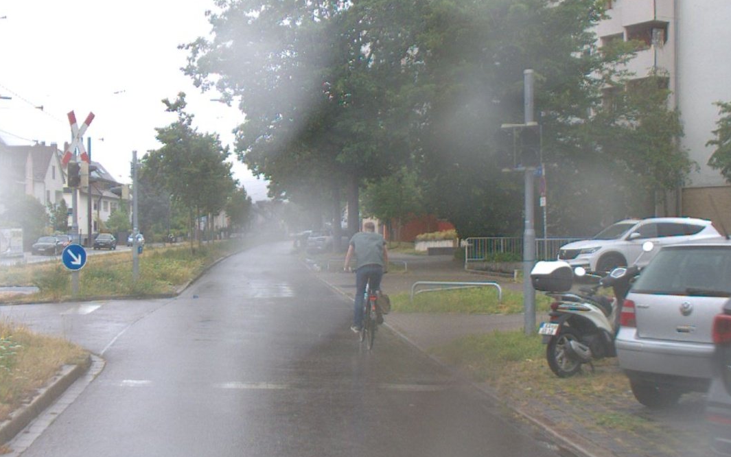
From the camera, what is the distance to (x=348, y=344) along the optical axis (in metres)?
14.8

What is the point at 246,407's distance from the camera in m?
10.0

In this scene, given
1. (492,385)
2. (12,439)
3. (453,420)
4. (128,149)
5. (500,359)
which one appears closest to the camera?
(12,439)

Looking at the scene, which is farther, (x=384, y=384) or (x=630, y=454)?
(x=384, y=384)

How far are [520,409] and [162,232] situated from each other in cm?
1706

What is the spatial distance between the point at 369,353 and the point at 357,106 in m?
29.9

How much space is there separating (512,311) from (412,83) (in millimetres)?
22656

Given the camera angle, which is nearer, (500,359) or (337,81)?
(500,359)

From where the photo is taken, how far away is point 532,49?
47159 mm

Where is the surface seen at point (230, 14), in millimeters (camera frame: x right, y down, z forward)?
(-5151, -7775, 41909)

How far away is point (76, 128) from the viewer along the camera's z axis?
25367 millimetres

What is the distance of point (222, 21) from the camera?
135 ft

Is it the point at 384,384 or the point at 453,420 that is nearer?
the point at 453,420

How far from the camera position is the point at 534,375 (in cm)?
1233

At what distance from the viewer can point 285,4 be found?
44.4m

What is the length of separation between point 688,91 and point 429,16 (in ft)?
71.2

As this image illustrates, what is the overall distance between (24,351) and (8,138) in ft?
46.4

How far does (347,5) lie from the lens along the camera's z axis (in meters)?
48.7

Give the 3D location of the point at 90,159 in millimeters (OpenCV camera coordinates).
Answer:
(-6463, -1556, 25674)

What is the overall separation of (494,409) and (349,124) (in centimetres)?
3262

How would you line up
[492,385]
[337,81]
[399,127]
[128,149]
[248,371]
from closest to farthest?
1. [492,385]
2. [248,371]
3. [128,149]
4. [399,127]
5. [337,81]

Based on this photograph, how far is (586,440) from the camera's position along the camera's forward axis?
862 cm

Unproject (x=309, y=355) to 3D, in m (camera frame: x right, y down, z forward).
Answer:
(-0.73, 1.60, 14.55)
